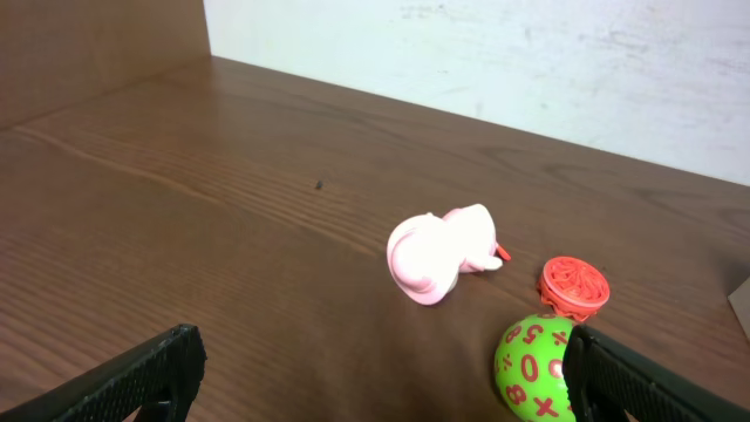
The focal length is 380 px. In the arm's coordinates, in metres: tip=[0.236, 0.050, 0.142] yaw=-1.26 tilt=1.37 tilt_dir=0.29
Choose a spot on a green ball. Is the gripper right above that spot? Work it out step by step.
Green ball: pixel (532, 388)
Going straight down, the gripper lands: below the picture
Gap right in the picture: about 0.099 m
Gap up in the picture: about 0.050 m
Picture right, in the arm's axes = (cos(yaw), sin(yaw)) = (cos(-1.26), sin(-1.26)) = (0.306, -0.952)
Picture up, in the arm's axes = (-sin(yaw), cos(yaw)) = (0.952, 0.306)
Move = gap right * picture right + gap up * picture up = 0.099 * (0.306, -0.952) + 0.050 * (0.952, 0.306) = (0.078, -0.079) m
Target = tip + move = (0.236, 0.050) + (0.078, -0.079) = (0.314, -0.029) m
Distance to move = sqrt(0.078^2 + (-0.079)^2) = 0.111 m
Lined up (within 0.02 m)? 0.111 >= 0.02, so no
